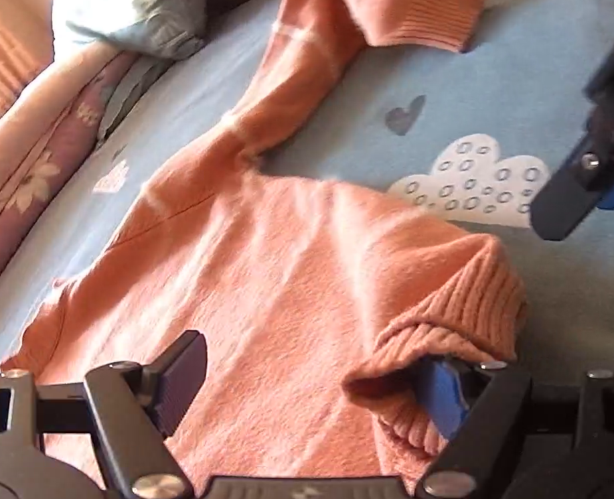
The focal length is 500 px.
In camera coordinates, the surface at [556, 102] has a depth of 0.272 m.
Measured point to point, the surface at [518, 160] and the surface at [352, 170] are 0.130 m apart.
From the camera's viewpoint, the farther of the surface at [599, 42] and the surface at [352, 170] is the surface at [352, 170].
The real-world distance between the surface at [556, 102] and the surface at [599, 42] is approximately 0.065 m.
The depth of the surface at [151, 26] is 0.938 m.
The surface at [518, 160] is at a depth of 0.268 m.
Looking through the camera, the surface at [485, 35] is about 0.356 m away.
